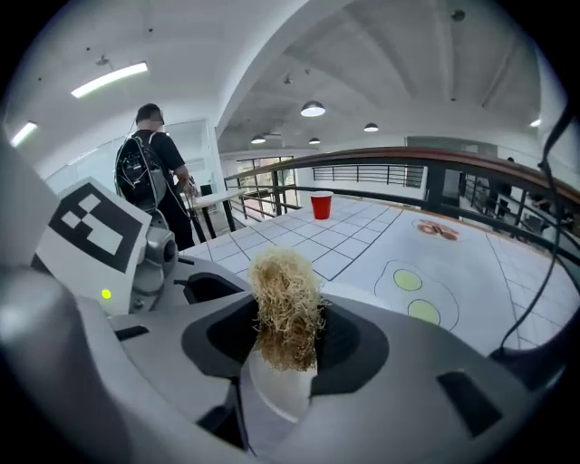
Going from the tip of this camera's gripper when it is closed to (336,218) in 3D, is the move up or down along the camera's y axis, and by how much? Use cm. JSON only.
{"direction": "up", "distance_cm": 8.0}

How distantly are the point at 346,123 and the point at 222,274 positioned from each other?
767.0cm

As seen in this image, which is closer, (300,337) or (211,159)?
(300,337)

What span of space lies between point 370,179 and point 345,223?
7.112 meters

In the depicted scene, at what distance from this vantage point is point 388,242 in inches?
10.05

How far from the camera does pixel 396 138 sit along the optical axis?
13.985 feet

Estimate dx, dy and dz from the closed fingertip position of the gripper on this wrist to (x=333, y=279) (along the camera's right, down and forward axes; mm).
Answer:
(75, 25, 86)

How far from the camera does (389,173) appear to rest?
16.849 ft

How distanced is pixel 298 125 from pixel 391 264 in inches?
283.61

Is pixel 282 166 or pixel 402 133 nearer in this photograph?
pixel 282 166

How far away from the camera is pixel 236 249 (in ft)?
1.009

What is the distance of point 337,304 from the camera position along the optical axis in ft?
0.246

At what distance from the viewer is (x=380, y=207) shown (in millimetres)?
454

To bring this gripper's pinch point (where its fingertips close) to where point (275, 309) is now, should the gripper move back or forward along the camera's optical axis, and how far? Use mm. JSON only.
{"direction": "back", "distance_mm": 29}

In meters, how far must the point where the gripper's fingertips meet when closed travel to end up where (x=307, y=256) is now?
0.152

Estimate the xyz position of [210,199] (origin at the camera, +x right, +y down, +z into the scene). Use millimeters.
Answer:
(-748, -266, 1191)

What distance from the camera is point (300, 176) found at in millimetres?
7776

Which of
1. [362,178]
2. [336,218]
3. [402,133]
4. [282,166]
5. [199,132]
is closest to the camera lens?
[336,218]

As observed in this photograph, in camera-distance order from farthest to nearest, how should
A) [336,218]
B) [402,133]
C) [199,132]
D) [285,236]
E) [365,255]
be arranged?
[402,133] → [199,132] → [336,218] → [285,236] → [365,255]

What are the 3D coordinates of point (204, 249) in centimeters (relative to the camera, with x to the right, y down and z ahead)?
(-22.2, 5.8, 32.3)

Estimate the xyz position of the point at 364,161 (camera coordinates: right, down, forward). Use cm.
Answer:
(39.4, -34.2, 61.4)

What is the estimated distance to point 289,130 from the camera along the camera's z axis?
5.481 m

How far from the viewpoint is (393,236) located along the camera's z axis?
27.1 centimetres

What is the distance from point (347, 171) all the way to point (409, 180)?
3.079 metres

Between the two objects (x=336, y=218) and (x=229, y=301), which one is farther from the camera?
(x=336, y=218)

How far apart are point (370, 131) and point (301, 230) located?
7122 millimetres

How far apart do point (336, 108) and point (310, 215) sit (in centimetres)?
656.8
